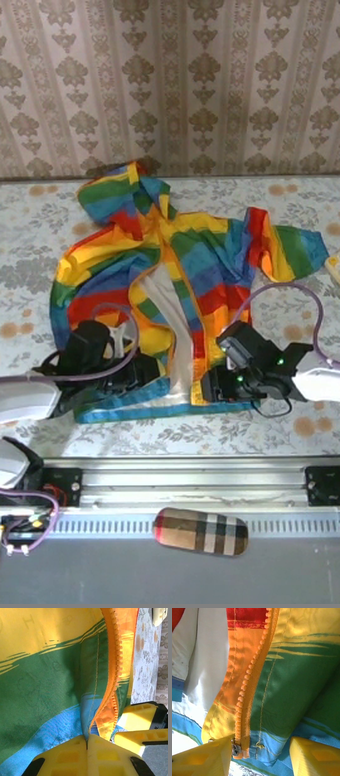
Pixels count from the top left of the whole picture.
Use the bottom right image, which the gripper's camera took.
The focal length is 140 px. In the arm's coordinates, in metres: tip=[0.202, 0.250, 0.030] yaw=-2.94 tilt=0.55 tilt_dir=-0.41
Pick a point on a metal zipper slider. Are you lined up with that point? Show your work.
Metal zipper slider: pixel (236, 749)
Where the gripper would land: (260, 744)
Error right in the picture ≈ -0.015 m
Error up in the picture ≈ -0.003 m
Picture right, in the arm's axes = (cos(yaw), sin(yaw)) = (cos(-2.94), sin(-2.94)) = (-0.980, -0.200)
Picture up, in the arm's axes = (-sin(yaw), cos(yaw)) = (0.200, -0.980)
Move = error right * picture right + error up * picture up = -0.015 * (-0.980, -0.200) + (-0.003) * (0.200, -0.980) = (0.014, 0.006) m
New position = tip + move = (0.202, 0.250) + (0.014, 0.006) = (0.216, 0.256) m
Length of the move = sqrt(0.014^2 + 0.006^2) = 0.015 m
Lined up (within 0.02 m)? 0.015 < 0.02, so yes
